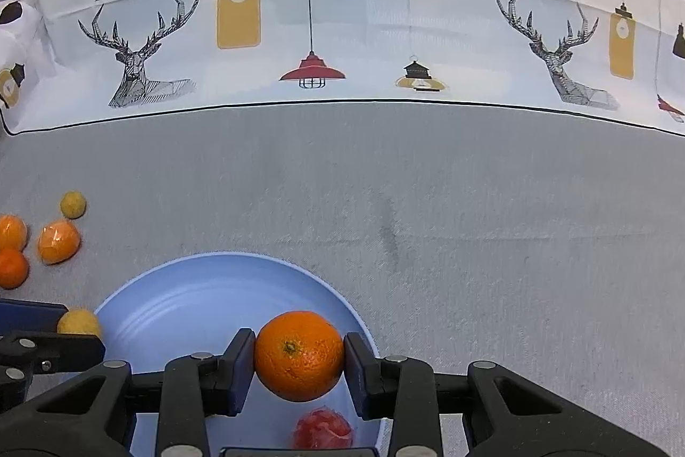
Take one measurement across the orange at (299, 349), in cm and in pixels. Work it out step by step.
Physical size: about 3.2 cm
Endpoints: (299, 310), (299, 402)
Apparent size = 402 - 310 = 92 px
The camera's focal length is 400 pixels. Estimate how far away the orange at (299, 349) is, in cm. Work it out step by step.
Distance from the camera = focal length * physical size / apparent size = 400 * 3.2 / 92 = 13.9 cm
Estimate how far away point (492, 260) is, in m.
0.28
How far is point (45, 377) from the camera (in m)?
0.24
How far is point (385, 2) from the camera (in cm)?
46.6
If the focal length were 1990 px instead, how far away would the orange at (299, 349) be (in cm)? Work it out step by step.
Distance from the camera = focal length * physical size / apparent size = 1990 * 3.2 / 92 = 69.2 cm
